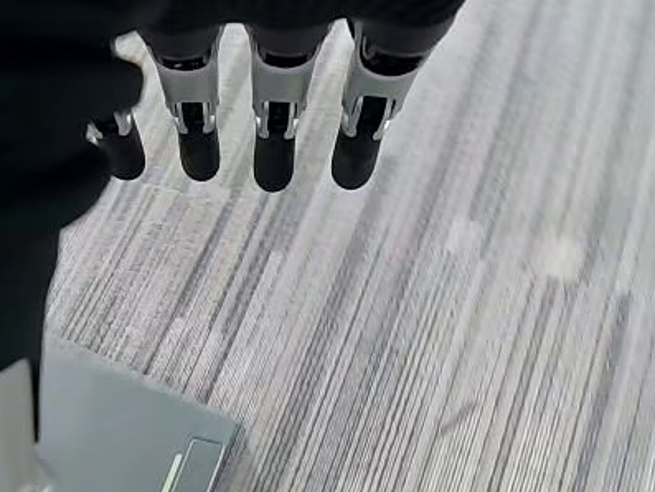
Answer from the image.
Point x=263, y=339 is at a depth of 60.3 cm.
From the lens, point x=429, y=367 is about 60.0 cm away.
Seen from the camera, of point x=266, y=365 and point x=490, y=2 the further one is point x=490, y=2.
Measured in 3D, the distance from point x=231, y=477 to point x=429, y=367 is 25.1 cm.
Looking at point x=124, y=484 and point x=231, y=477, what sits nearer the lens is point x=124, y=484.
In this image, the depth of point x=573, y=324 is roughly 60.9 cm.
